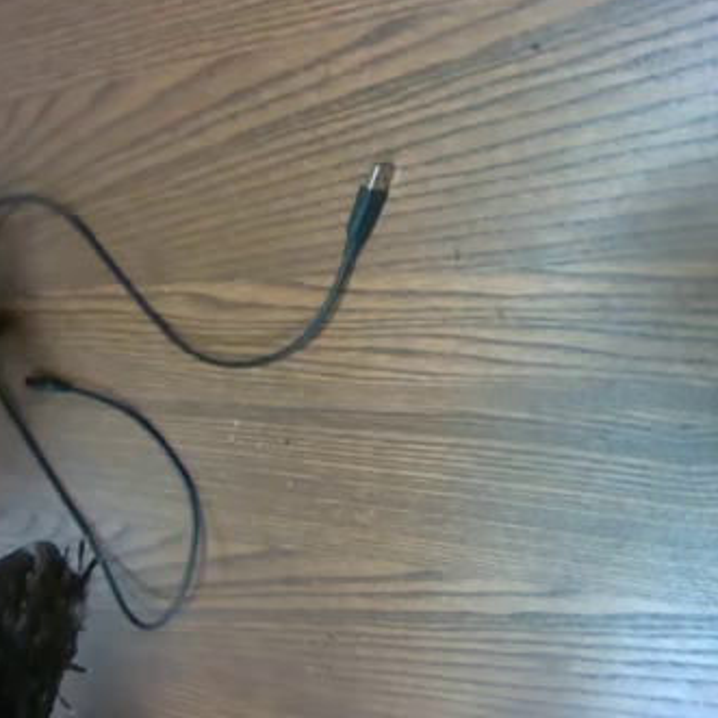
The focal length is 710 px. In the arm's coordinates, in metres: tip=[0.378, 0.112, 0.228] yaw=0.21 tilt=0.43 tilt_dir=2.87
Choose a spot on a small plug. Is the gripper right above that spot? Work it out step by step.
Small plug: pixel (372, 194)
Spot straight below the gripper: (644, 289)
Error right in the picture ≈ -0.134 m
Error up in the picture ≈ 0.037 m
Picture right, in the arm's axes = (cos(yaw), sin(yaw)) = (cos(0.21), sin(0.21)) = (0.978, 0.208)
Picture up, in the arm's axes = (-sin(yaw), cos(yaw)) = (-0.208, 0.978)
Move = error right * picture right + error up * picture up = -0.134 * (0.978, 0.208) + 0.037 * (-0.208, 0.978) = (-0.139, 0.008) m
New position = tip + move = (0.378, 0.112) + (-0.139, 0.008) = (0.239, 0.120) m
Length of the move = sqrt((-0.139)^2 + 0.008^2) = 0.139 m
Lined up (within 0.02 m)? 0.139 >= 0.02, so no
